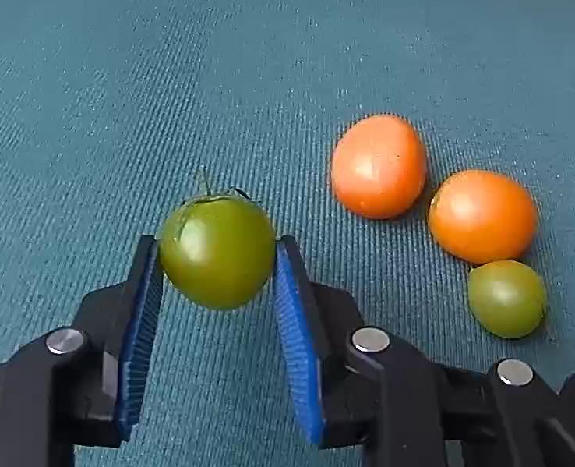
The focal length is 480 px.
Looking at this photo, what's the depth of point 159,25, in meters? 0.24m
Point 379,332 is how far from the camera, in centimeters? 9cm
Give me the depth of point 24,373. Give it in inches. 3in
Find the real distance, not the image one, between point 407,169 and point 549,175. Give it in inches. 4in
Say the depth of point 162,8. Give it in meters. 0.25m
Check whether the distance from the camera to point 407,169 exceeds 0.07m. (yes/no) Yes
